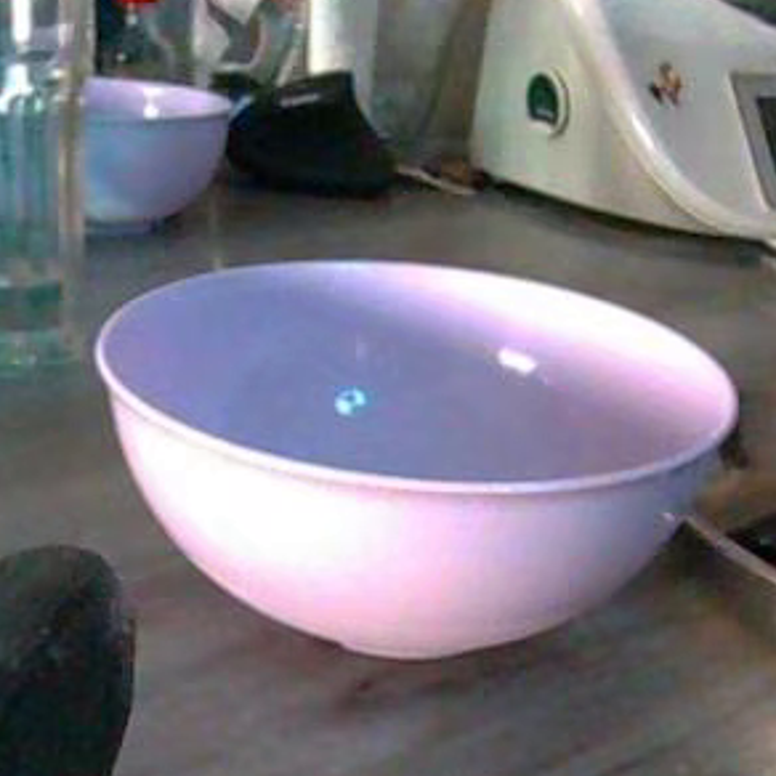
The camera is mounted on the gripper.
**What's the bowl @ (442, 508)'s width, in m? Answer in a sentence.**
In reality, the bowl @ (442, 508) is 0.115 m wide.

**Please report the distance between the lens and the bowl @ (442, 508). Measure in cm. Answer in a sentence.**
In this image, the depth of the bowl @ (442, 508) is roughly 18.8 cm.

